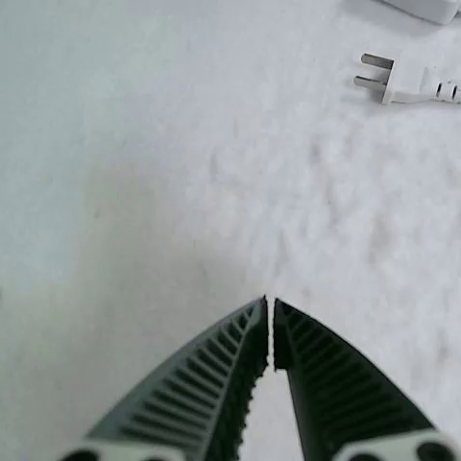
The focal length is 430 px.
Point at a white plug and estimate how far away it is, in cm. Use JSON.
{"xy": [411, 82], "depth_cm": 19.7}
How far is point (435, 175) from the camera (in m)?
0.19
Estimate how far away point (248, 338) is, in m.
0.11
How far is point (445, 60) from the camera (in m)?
0.21
